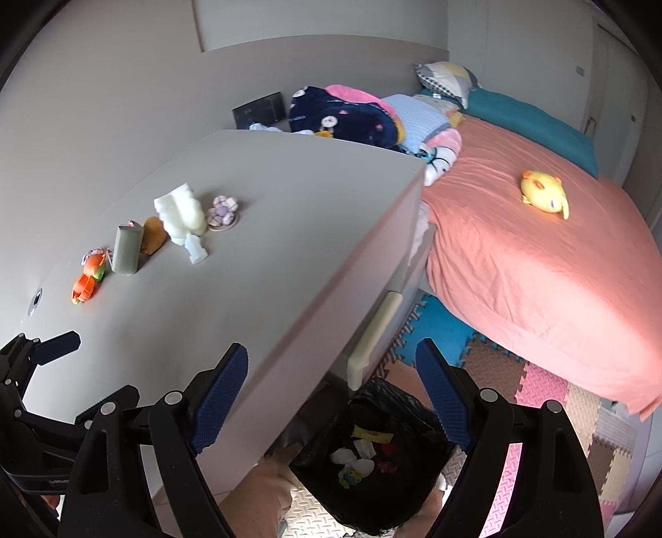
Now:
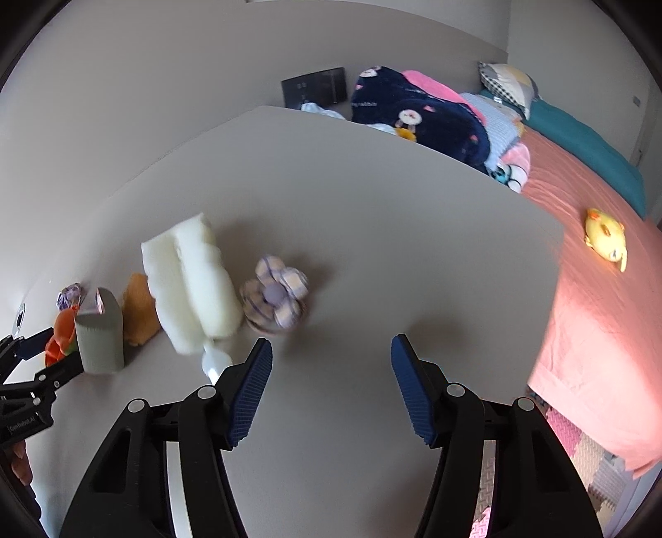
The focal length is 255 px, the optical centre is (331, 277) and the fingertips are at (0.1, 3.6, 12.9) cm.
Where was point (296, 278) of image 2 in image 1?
[231, 200]
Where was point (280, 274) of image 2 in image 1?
[225, 202]
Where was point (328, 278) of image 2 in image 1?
[252, 203]
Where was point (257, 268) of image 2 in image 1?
[214, 201]
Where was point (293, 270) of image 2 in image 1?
[231, 198]
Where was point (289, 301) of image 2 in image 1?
[229, 212]
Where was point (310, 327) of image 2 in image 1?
[242, 224]
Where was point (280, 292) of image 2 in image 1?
[225, 209]
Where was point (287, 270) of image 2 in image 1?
[228, 199]
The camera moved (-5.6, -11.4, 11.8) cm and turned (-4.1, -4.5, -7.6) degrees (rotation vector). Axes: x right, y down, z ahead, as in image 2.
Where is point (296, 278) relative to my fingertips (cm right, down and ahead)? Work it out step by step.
In image 1: (231, 200)
Lens distortion: too large to triangulate
Depth by eye ≈ 13.5 cm
Right of the camera = (x - centre x) · depth / focal length = (296 - 331) · 13.5 / 255 = -1.9 cm
Down from the camera = (y - centre y) · depth / focal length = (278 - 277) · 13.5 / 255 = 0.1 cm
Offset = (right, down, depth) - fingertips = (-1.9, 0.1, 13.5) - (0.1, 3.6, 12.9) = (-2.0, -3.5, 0.6) cm
Would closing now pinch that exact spot? no
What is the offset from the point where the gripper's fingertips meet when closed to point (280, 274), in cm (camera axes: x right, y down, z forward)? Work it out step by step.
In image 1: (225, 202)
Lens distortion: too large to triangulate
Depth by eye ≈ 13.8 cm
Right of the camera = (x - centre x) · depth / focal length = (280 - 331) · 13.8 / 255 = -2.8 cm
Down from the camera = (y - centre y) · depth / focal length = (274 - 277) · 13.8 / 255 = -0.2 cm
Offset = (right, down, depth) - fingertips = (-2.8, -0.2, 13.8) - (0.1, 3.6, 12.9) = (-2.9, -3.8, 0.9) cm
Would closing now pinch that exact spot? no
